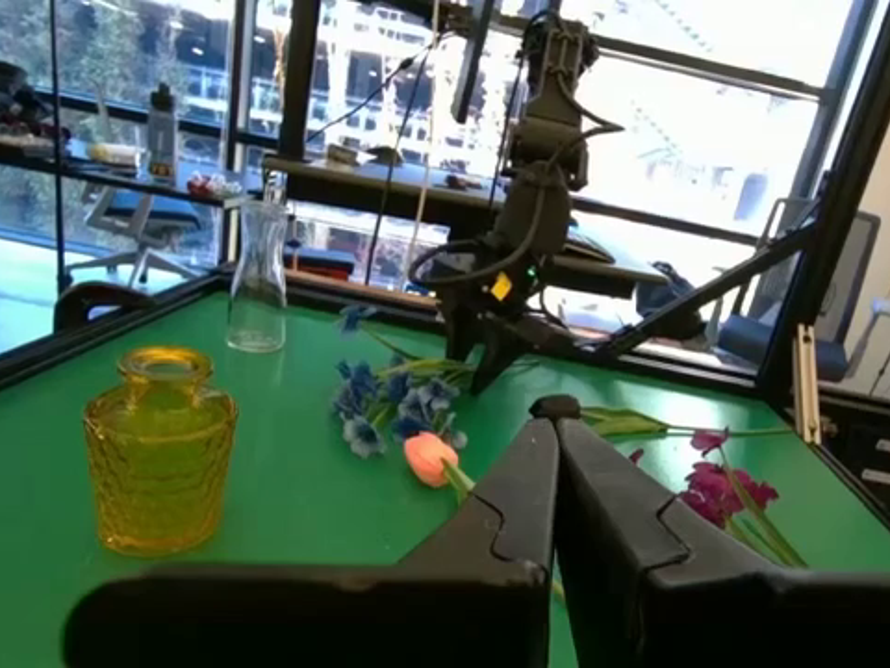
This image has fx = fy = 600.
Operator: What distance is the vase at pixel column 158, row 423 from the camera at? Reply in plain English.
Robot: From the viewpoint of this photo, the vase at pixel column 158, row 423 is 30.1cm away.
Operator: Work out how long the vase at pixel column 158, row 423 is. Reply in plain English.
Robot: Judging from the image, the vase at pixel column 158, row 423 is about 10.9cm long.
